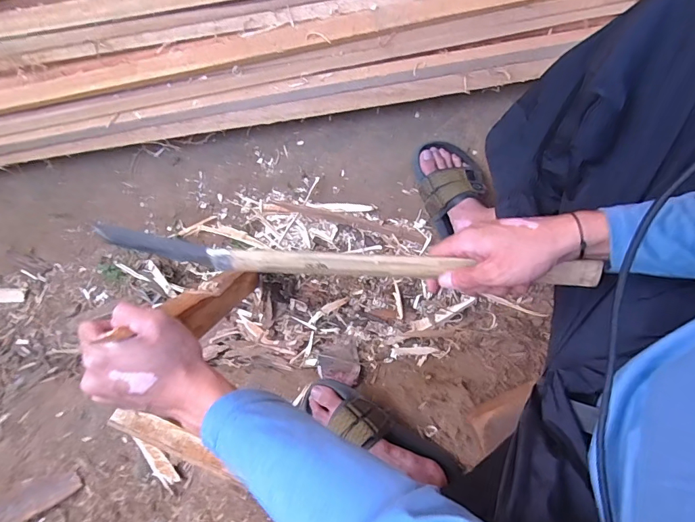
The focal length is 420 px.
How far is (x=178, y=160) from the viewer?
81.3 cm

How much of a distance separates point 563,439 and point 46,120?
852mm

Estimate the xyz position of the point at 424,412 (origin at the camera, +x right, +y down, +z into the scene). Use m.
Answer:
(0.125, 0.244, 0.679)

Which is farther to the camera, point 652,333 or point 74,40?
point 74,40

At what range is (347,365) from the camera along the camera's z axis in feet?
2.414

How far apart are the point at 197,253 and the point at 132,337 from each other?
176 mm

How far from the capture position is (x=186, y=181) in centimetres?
82.0

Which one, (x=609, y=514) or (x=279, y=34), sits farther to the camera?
(x=279, y=34)

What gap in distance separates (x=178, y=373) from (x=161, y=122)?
50.0 centimetres

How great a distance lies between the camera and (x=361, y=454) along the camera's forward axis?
1.087 feet

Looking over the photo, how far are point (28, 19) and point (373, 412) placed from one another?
77.5 centimetres

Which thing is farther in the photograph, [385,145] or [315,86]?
[385,145]

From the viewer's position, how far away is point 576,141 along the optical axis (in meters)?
0.441

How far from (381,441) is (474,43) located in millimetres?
603

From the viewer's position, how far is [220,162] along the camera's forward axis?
0.813m

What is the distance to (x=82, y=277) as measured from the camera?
2.863 feet

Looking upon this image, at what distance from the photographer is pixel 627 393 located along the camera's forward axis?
34.9 cm

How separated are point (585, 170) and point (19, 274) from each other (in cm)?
105.1

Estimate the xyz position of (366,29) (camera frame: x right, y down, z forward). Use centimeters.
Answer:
(2.6, -32.9, 59.7)

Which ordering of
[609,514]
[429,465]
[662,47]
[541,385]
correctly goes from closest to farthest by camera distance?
1. [609,514]
2. [662,47]
3. [541,385]
4. [429,465]

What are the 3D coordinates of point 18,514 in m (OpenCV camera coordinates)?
(-0.552, 0.425, 0.704)

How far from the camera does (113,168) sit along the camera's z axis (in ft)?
2.683

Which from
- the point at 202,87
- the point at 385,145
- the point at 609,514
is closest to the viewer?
the point at 609,514
